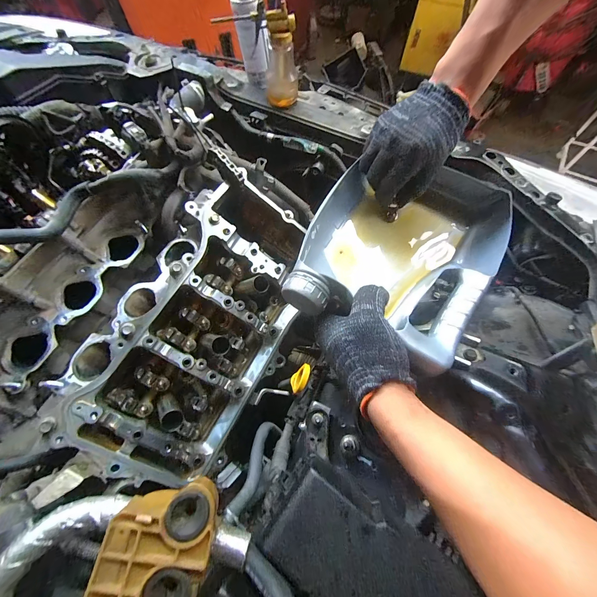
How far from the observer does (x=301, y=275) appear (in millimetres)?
280

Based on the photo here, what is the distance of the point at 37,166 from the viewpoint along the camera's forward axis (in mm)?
545

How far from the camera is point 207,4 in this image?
3.605ft

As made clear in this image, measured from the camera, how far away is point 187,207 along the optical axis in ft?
1.364

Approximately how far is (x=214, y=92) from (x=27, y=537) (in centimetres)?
76.0

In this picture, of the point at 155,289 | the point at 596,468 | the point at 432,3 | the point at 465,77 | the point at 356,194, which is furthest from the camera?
the point at 432,3

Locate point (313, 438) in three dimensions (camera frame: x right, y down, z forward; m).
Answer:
(0.017, 0.156, 0.301)

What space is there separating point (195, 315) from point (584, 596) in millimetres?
437

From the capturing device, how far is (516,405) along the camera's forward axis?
26.7 cm

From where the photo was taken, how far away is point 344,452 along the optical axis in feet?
0.980

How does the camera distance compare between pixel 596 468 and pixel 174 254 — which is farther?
pixel 174 254

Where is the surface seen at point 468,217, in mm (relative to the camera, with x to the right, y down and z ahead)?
(254, -121, 402)

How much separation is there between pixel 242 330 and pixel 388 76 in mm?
2093

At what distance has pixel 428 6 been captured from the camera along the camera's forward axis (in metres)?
1.460

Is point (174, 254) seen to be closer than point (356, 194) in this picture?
No

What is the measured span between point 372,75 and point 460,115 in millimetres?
1969

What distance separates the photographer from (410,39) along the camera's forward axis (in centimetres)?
160.3

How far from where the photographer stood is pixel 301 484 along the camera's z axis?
0.640ft

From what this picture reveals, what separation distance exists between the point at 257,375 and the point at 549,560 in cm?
34.9

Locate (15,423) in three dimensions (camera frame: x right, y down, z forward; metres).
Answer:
(-0.433, 0.191, 0.411)

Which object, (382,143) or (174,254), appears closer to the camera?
(382,143)

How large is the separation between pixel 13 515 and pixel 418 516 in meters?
0.327

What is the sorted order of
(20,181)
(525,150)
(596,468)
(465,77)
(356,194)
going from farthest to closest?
(525,150)
(20,181)
(356,194)
(465,77)
(596,468)
